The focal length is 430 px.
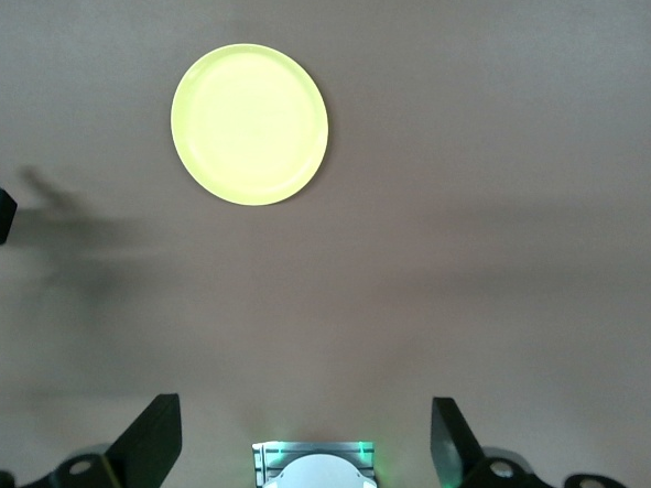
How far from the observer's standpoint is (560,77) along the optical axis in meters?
0.498

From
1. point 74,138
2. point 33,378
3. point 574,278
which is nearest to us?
point 74,138

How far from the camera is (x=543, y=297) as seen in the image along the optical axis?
0.582 metres

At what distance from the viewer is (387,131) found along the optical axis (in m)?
0.521

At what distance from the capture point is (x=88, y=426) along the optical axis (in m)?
0.659

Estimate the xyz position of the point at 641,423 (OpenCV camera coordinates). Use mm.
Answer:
(495, 281, 640)

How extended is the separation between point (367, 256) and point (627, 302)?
376 mm

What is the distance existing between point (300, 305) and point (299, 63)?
0.310 m

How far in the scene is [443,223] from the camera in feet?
1.815

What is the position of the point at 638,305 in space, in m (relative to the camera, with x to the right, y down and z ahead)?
(0.443, 0.087, 0.582)

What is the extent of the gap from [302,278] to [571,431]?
49.2 cm

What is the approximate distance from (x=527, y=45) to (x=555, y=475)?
0.655m

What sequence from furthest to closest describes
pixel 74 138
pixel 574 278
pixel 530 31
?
pixel 574 278 → pixel 74 138 → pixel 530 31

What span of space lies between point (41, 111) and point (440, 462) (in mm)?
587

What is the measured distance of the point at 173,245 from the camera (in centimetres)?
56.9

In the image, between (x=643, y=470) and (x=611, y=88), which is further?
(x=643, y=470)

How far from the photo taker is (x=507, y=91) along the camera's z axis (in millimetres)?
504

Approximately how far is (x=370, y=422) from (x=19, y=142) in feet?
1.999

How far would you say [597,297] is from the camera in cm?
58.0

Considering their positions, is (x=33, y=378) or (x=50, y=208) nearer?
(x=50, y=208)

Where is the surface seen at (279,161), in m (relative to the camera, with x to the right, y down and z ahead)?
(-0.057, -0.102, 0.532)

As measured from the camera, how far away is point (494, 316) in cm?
59.2

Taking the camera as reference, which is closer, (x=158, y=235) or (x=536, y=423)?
(x=158, y=235)
